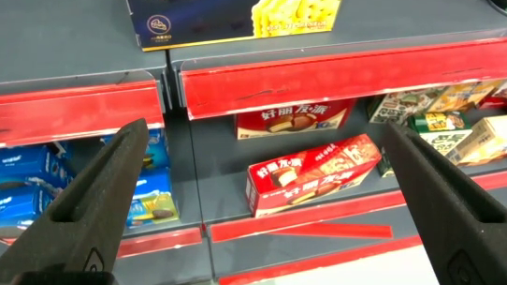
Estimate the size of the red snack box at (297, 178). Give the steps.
Actual size: about 24.7 cm
Edges: (246, 193), (379, 156)
Apparent size = sqrt((379 - 246)^2 + (193 - 156)^2) = 138 px
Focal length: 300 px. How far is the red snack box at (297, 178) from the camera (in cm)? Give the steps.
Distance = focal length * actual size / apparent size = 300 * 24.7 / 138 = 53.7 cm
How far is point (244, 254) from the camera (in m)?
0.868
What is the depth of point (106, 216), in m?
0.084
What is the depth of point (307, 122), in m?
0.650
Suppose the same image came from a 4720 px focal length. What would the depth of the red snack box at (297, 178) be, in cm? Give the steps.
Distance = focal length * actual size / apparent size = 4720 * 24.7 / 138 = 844.8 cm
